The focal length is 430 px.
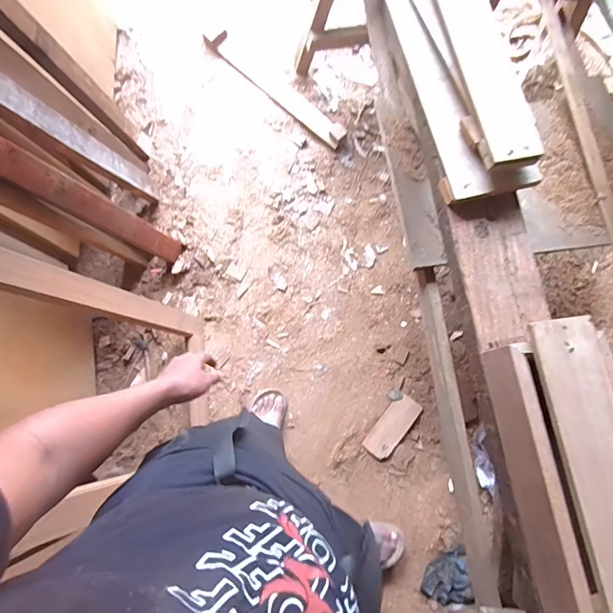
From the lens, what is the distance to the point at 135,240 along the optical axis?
1268 millimetres

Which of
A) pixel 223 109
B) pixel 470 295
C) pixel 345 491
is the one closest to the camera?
pixel 470 295

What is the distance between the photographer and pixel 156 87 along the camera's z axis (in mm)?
1616

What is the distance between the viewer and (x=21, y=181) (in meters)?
0.928

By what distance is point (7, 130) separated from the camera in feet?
3.080

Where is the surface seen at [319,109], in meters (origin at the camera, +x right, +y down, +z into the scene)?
(0.047, -0.736, 1.606)

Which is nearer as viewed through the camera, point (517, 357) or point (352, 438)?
point (517, 357)

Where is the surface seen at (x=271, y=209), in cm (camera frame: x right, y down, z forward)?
(-12.5, -35.0, 154.6)

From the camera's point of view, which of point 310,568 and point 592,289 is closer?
point 310,568

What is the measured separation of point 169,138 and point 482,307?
1.318 meters

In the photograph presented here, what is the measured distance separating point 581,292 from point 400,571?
1063mm

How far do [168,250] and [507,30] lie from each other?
4.837 feet

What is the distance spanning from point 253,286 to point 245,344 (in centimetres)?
20.2

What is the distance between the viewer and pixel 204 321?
4.803 ft

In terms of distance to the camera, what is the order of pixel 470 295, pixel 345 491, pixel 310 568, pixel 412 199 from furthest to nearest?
pixel 345 491 → pixel 412 199 → pixel 470 295 → pixel 310 568

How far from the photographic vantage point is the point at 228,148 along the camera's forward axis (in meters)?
1.583

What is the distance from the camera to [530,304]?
0.754 metres

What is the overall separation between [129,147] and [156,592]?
1522 millimetres

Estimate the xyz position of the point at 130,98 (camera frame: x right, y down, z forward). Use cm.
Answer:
(-66.3, -78.1, 161.6)

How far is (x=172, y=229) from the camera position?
4.922 feet

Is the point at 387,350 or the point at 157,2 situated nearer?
the point at 387,350

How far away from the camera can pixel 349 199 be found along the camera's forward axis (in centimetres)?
154.5

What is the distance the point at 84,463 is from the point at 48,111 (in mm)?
922
